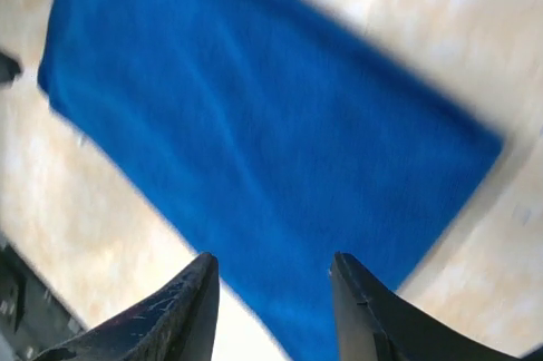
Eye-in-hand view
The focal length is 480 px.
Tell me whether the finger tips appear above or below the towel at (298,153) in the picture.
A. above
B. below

B

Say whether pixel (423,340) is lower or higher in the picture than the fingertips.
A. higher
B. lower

B

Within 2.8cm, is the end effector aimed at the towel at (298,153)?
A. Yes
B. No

B

